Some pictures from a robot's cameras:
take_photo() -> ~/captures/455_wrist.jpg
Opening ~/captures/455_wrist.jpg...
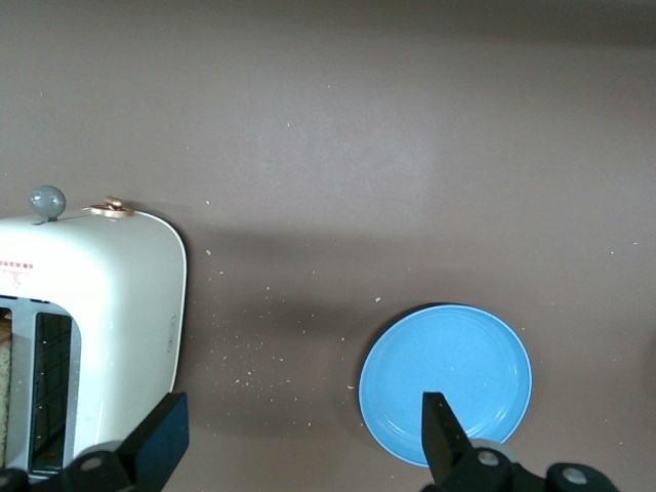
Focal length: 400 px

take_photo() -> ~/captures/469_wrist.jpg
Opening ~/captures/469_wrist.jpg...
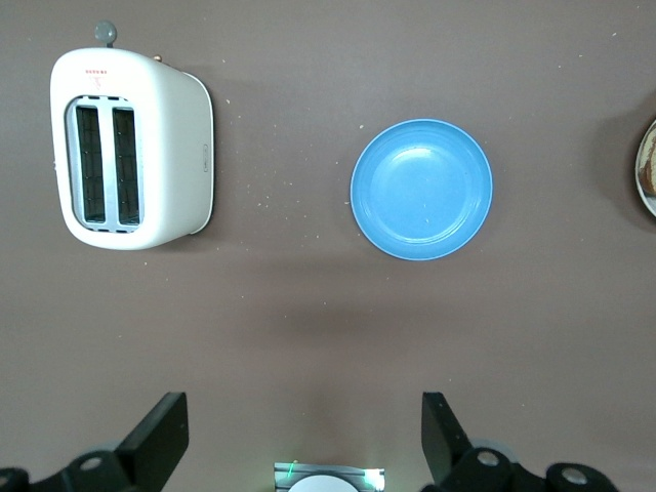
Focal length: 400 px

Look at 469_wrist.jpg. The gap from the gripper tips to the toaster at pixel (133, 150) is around 16.6 inches.
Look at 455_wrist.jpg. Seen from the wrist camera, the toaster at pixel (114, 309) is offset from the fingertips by 5.9 inches left.
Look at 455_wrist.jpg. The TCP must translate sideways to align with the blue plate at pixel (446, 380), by 5.7 inches right.
